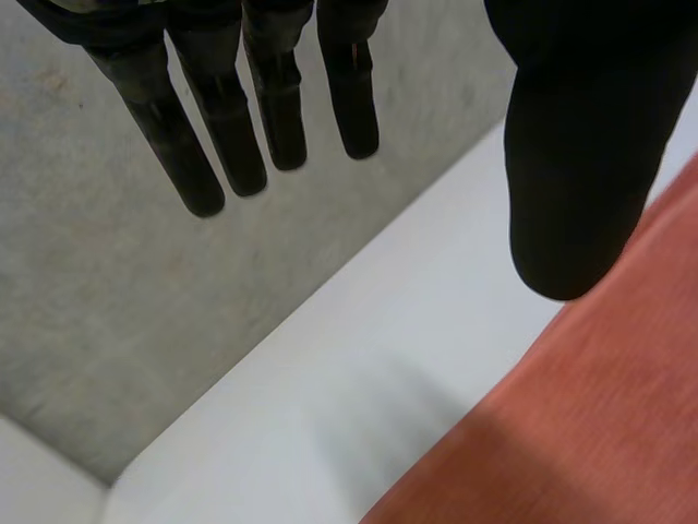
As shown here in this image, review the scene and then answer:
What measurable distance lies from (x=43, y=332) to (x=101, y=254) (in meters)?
0.12

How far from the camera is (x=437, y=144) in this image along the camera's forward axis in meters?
0.68

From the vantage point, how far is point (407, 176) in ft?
2.21

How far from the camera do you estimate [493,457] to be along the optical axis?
238 mm

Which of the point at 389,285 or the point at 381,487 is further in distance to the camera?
the point at 389,285

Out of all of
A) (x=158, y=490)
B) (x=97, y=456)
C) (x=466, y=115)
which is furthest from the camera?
(x=466, y=115)

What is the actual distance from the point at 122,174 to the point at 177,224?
0.289 feet

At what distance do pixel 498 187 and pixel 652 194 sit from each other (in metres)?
0.20

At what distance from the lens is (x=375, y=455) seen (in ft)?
0.97

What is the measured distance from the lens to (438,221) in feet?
1.80

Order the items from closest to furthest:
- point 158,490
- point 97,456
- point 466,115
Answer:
1. point 158,490
2. point 97,456
3. point 466,115

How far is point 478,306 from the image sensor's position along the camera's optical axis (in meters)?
0.35

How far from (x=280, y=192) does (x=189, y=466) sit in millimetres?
361

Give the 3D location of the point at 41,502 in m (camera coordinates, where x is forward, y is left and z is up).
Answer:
(0.461, 0.334, -0.257)

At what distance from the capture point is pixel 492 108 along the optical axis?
709mm

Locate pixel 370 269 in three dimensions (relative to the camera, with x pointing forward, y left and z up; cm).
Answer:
(57.4, -2.7, -0.5)

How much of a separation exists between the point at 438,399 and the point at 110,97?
1.675 ft

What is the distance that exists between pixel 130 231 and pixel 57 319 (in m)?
0.14

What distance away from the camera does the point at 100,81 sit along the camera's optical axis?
1.675ft

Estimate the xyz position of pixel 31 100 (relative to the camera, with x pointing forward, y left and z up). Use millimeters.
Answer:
(489, 368, 190)

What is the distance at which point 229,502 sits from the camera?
363 millimetres

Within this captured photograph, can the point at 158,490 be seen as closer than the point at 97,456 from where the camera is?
Yes

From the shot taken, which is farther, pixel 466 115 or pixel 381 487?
pixel 466 115
